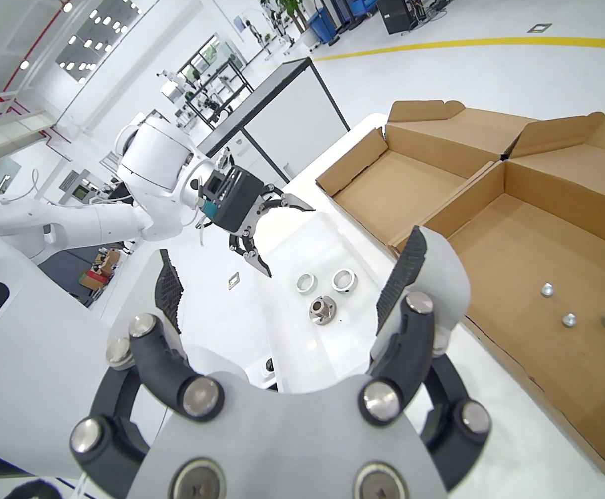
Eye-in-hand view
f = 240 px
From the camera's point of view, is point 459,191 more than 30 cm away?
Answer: Yes
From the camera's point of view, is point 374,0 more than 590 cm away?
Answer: No
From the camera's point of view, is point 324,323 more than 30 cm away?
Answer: Yes
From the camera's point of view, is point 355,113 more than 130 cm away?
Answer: Yes
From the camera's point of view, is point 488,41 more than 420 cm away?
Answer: No
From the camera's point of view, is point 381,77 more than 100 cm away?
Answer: Yes
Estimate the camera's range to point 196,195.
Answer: 32 cm
